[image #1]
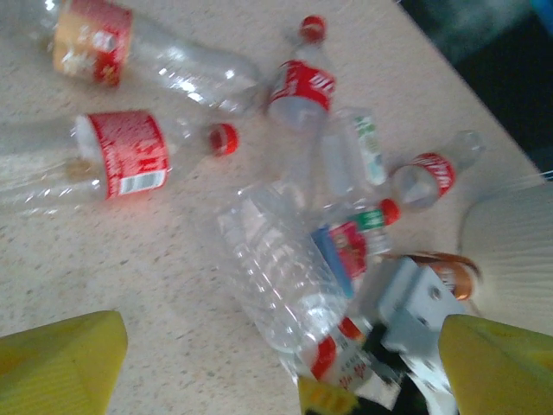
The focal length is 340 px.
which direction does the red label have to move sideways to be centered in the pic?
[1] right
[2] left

1

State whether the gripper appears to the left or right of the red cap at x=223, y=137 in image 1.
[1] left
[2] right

2

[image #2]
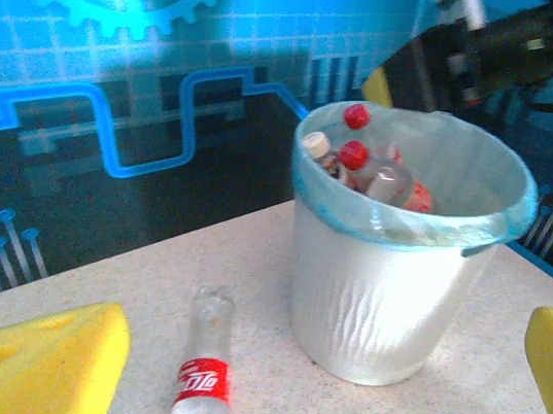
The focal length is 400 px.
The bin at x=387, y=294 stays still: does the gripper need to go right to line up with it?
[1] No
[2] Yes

2

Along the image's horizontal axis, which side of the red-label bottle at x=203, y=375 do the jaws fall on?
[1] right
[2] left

1

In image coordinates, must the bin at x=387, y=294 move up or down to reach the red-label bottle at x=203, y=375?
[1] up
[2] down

2

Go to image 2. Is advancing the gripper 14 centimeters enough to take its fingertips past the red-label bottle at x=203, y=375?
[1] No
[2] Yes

1

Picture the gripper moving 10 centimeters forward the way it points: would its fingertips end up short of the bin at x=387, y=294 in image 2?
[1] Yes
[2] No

1

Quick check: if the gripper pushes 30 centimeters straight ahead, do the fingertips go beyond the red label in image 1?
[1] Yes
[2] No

1

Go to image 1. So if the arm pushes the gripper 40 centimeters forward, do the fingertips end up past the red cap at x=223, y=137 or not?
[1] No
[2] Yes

2

